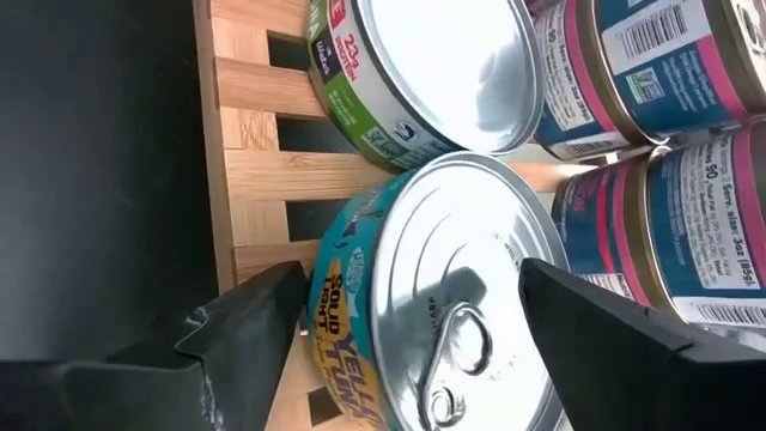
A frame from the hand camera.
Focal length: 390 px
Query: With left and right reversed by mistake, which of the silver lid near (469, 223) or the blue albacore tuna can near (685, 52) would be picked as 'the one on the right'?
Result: the silver lid
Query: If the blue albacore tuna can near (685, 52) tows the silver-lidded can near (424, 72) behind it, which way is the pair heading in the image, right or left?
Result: right
